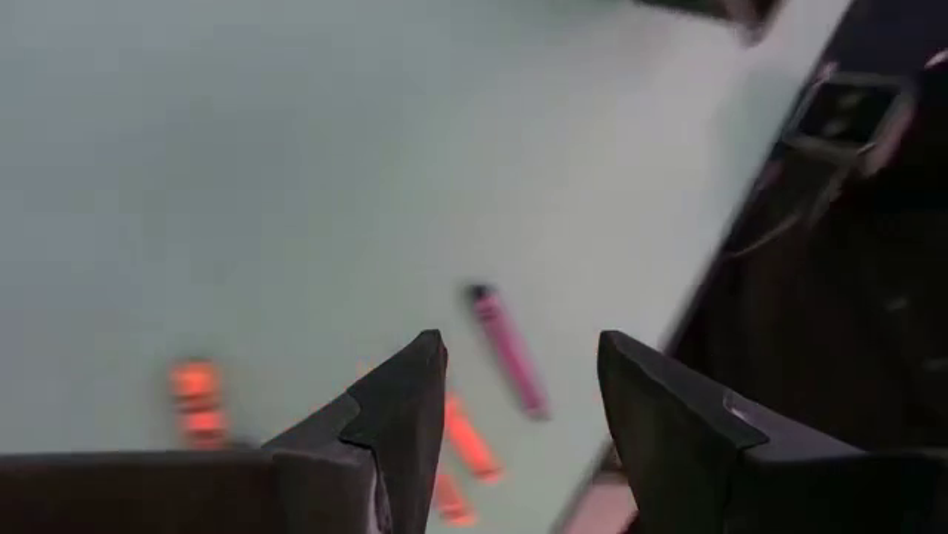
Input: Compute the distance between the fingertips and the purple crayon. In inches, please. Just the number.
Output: 4
